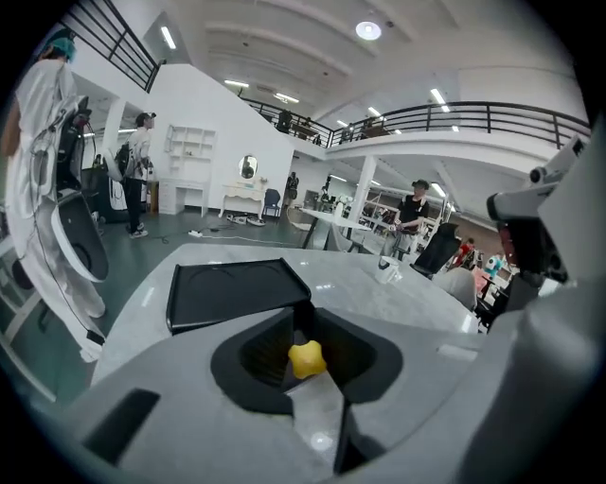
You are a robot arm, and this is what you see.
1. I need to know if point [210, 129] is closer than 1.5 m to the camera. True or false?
False
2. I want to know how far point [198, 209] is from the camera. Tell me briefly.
The camera sees point [198, 209] at a depth of 3.1 m.
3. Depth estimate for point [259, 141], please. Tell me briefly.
The distance from the camera to point [259, 141] is 3.0 m.
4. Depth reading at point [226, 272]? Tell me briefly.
Relative to the camera, point [226, 272] sits at a depth of 0.3 m.
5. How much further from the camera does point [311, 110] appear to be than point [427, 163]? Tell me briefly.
The extra depth of point [311, 110] over point [427, 163] is 4.1 m.
